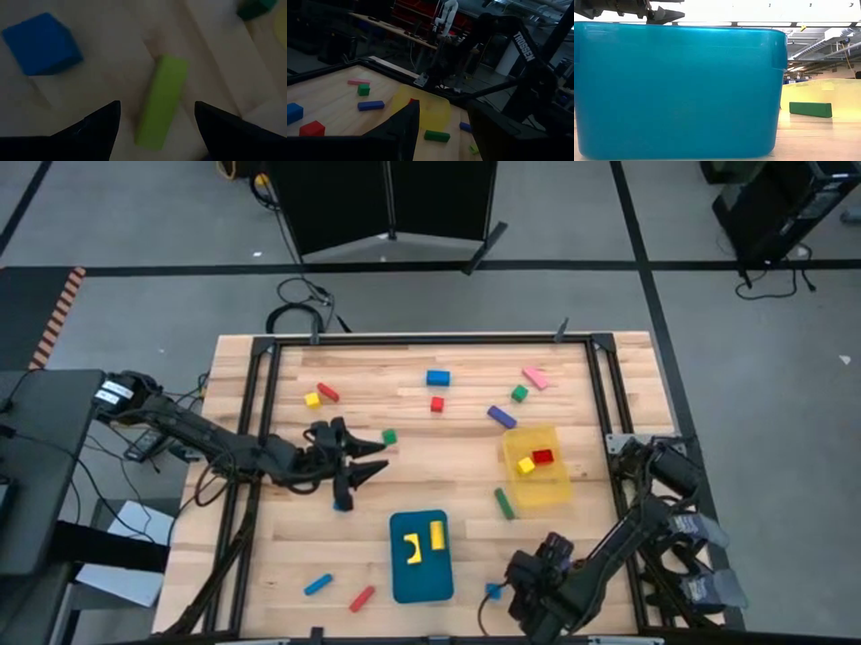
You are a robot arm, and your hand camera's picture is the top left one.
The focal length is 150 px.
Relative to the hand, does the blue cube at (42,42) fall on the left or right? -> Left, judging by the image.
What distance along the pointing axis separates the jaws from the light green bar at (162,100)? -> About 0.3 in.
